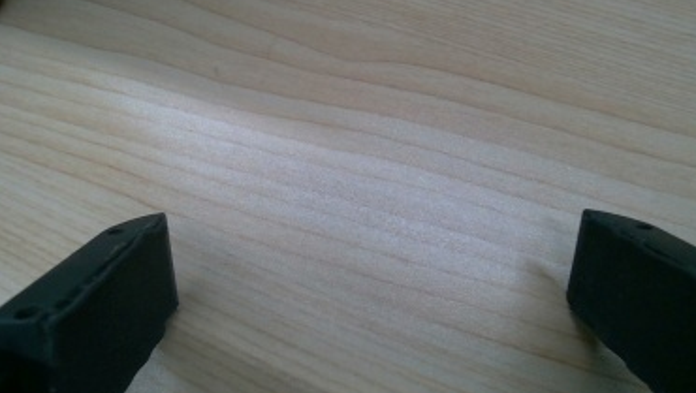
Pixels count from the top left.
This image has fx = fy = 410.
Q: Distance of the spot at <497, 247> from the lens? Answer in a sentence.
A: From where the picture was taken, the spot at <497, 247> is about 10.7 cm away.
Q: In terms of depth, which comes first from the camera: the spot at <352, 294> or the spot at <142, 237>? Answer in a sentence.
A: Of the two, the spot at <352, 294> and the spot at <142, 237>, the one nearest the camera is the spot at <142, 237>.
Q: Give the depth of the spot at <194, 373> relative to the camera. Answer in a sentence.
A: Measured from the camera, the spot at <194, 373> is 9.1 cm away.
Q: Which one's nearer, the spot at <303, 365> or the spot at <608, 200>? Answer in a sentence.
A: Comparing how far the spot at <303, 365> and the spot at <608, 200> are from the camera, the nearer is the spot at <303, 365>.
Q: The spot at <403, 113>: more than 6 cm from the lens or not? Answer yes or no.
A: yes
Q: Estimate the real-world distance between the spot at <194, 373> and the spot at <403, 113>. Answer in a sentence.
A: The estimated distance from the spot at <403, 113> to the spot at <194, 373> is 8.9 cm.
